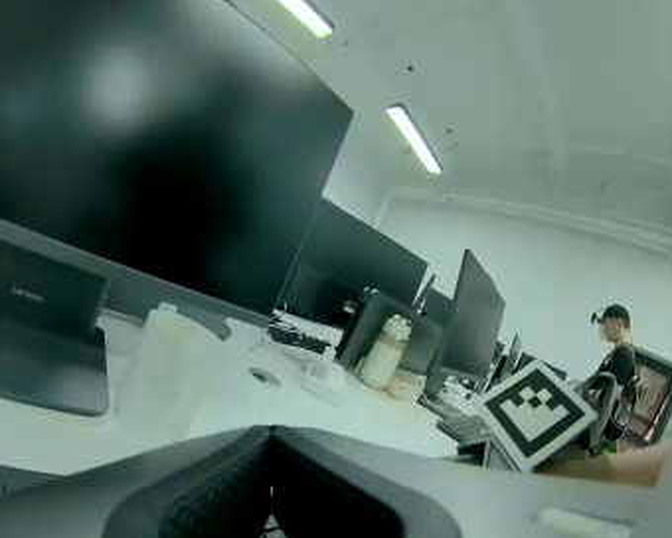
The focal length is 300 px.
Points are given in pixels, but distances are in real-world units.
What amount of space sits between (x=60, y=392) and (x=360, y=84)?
157.99 inches

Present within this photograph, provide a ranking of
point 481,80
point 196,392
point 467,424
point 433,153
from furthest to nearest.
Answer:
point 433,153, point 481,80, point 467,424, point 196,392

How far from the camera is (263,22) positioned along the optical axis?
105.54 inches

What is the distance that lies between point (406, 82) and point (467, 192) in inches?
77.40

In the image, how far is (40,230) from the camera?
173 millimetres

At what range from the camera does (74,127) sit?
178 mm

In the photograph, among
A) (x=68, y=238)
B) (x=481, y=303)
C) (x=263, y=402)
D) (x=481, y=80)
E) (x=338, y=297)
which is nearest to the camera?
(x=68, y=238)

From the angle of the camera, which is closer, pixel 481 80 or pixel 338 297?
pixel 338 297

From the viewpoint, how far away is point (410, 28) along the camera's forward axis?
2.50 meters

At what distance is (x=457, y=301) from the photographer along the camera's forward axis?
748 mm

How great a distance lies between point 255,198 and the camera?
1.039ft

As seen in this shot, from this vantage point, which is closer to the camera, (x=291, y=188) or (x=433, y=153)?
(x=291, y=188)

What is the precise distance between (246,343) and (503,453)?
58.2cm

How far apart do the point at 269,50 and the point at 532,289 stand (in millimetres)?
4231

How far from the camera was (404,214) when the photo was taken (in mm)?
4847

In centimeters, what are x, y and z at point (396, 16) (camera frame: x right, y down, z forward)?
(67.6, -235.8, 240.1)

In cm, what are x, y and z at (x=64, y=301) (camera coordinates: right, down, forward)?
(-29.9, 3.5, 24.4)

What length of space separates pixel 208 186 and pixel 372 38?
338.7cm

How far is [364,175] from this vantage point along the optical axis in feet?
14.96

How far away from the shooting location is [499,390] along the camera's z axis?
0.21 meters

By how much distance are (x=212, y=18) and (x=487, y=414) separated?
0.43 metres

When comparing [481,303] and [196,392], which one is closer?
[196,392]

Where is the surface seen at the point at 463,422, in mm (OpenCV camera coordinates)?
(376, 426, 790)
